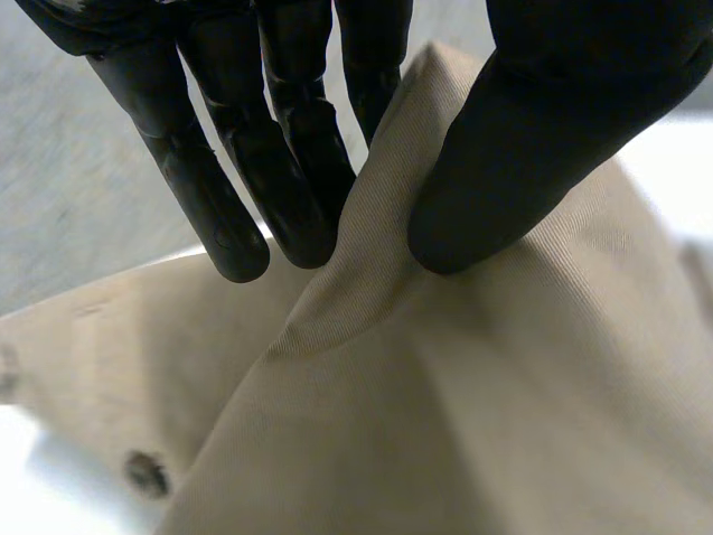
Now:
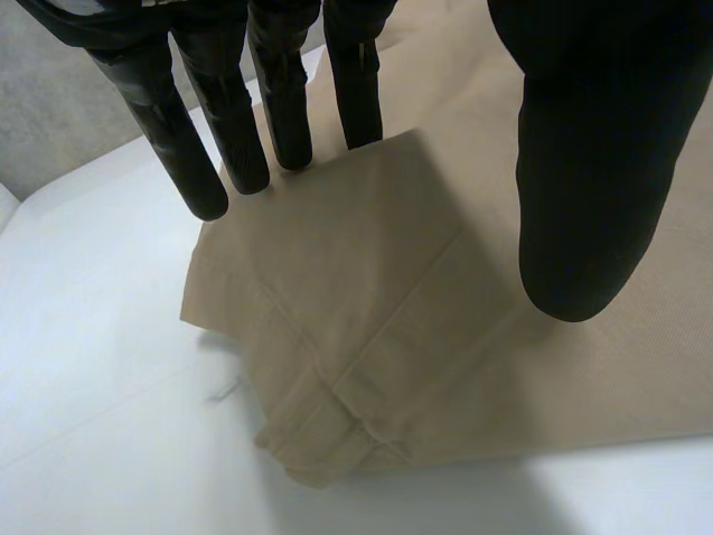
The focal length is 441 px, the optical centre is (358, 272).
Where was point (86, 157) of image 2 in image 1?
out of view
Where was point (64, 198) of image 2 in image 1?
out of view
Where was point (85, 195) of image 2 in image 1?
out of view
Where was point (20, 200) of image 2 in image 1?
out of view
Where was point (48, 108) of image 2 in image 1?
out of view
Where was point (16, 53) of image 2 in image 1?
out of view
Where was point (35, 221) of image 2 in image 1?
out of view
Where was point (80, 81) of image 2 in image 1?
out of view
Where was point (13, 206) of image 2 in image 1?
out of view
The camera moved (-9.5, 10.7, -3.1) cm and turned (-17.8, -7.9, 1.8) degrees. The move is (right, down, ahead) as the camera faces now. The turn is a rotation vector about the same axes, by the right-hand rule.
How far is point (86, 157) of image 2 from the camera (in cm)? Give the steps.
Same point in image 1: out of view, so can't triangulate
Depth ≈ 63.8 cm
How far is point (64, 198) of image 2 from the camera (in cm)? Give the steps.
Same point in image 1: out of view, so can't triangulate
Depth ≈ 54.9 cm
